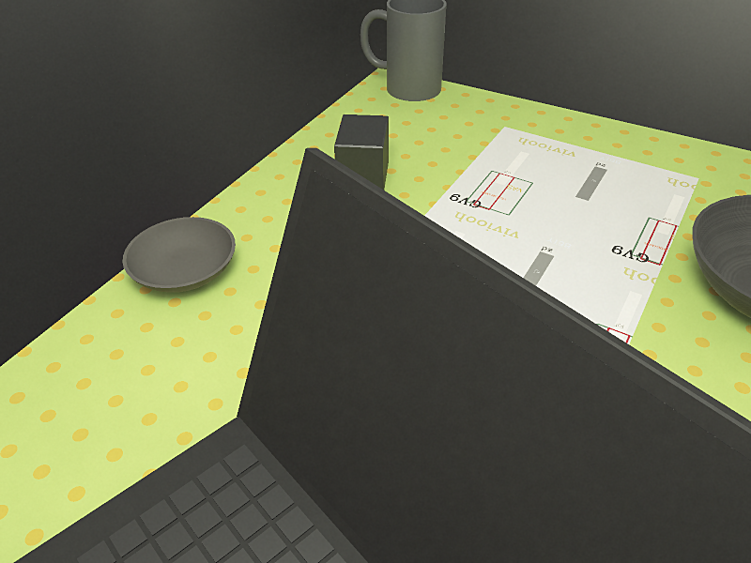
From the lens, the mug at (410,47) is about 73.8 centimeters away.
Straight-line distance, the block at (364,145) to the mug at (410,47): 20.2 centimeters.
Of the point at (92,546) and the point at (442,314), the one in front from the camera's view is the point at (442,314).
Measured from the camera, the point at (634,108) is 270.5 centimeters away.
Measured in 3D, the distance from the point at (442,314) to the point at (654,119) is 266.8 centimeters.
The depth at the block at (364,145) is 60.1 centimeters.
